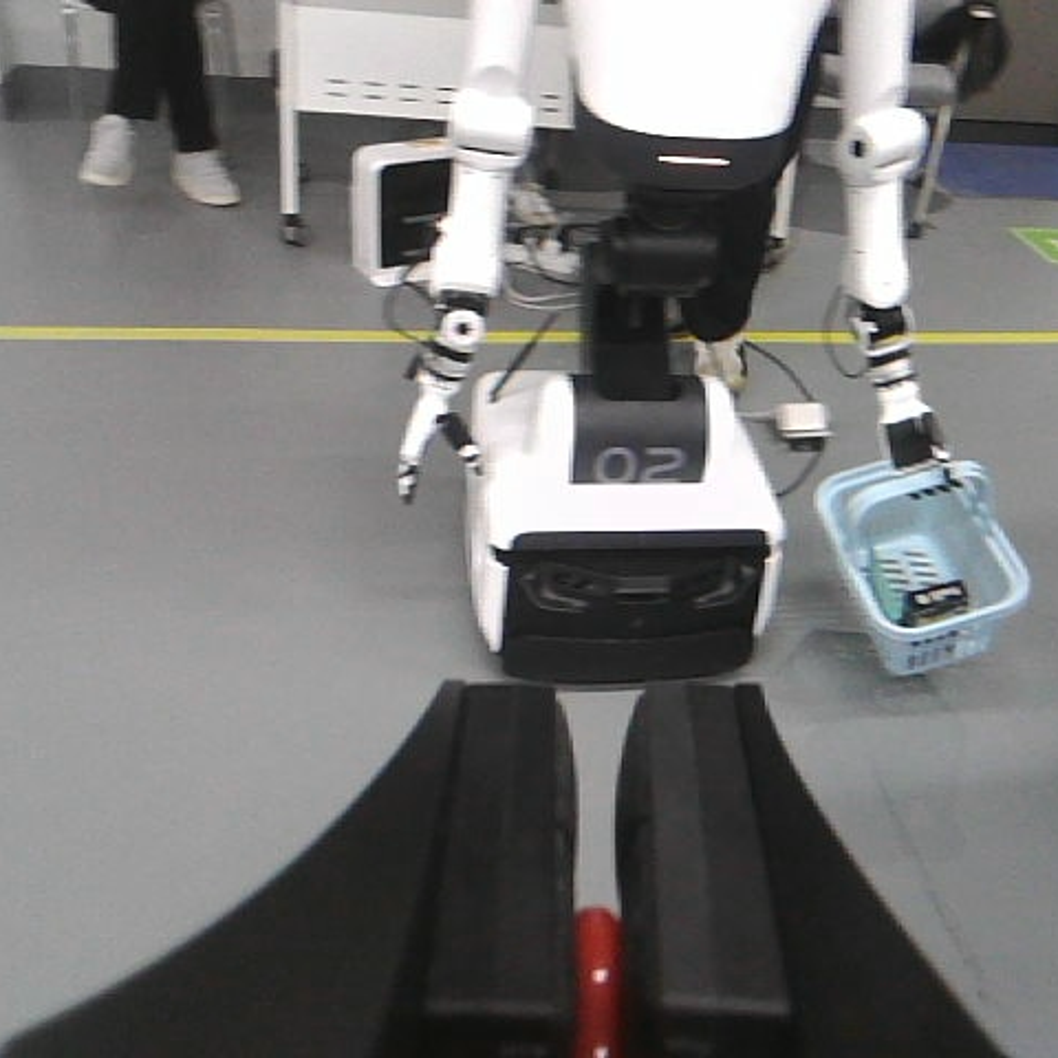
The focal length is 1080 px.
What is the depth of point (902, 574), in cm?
159.5
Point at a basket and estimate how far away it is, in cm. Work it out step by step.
Location: (929, 563)
Edges: (889, 464), (969, 655)
Apparent span = √((969 - 889)² + (655 - 464)²) = 207 px
True span ≈ 30.2 cm
Distance from the camera = focal length · true span / apparent span = 1080 · 30.2 / 207 = 157.6 cm
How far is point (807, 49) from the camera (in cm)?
131.8
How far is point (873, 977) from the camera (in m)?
0.08
